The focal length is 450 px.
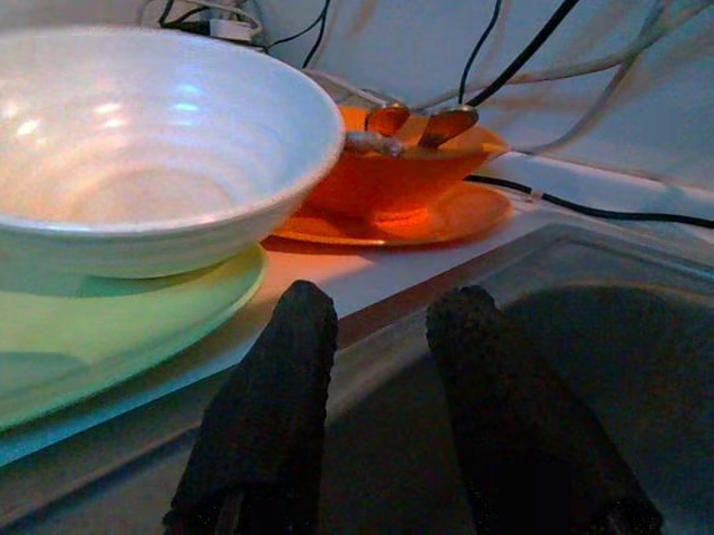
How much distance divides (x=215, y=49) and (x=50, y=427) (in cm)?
18.0

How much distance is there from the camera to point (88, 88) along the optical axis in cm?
20.8

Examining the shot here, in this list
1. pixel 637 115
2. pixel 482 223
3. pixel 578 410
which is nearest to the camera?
pixel 578 410

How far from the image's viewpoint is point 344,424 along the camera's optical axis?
0.145 m

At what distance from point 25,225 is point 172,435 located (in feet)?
0.216

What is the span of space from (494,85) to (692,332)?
0.211 metres

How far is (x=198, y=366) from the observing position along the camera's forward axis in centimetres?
14.4

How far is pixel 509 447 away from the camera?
0.064 meters

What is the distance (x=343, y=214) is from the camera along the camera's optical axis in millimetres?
276

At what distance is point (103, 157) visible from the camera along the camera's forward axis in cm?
21.1

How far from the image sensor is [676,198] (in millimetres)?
332

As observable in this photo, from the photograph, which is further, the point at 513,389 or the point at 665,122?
the point at 665,122

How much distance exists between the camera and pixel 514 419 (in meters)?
0.064

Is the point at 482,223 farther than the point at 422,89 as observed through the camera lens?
No

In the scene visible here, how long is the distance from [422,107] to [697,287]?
0.271 m

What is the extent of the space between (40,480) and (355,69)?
1.650 feet

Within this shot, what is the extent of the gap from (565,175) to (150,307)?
1.126 ft

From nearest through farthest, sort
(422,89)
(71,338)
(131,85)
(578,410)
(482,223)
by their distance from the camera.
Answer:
(578,410) < (71,338) < (131,85) < (482,223) < (422,89)

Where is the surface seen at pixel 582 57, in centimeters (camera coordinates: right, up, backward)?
(17.9, 16.4, -35.6)

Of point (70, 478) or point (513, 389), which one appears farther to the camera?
point (70, 478)

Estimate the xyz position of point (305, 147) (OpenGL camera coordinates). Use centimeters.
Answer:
(-2.4, 5.2, -20.2)

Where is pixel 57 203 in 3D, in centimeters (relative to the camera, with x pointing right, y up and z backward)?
(-13.0, 2.5, -19.2)

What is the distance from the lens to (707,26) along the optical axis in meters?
0.299
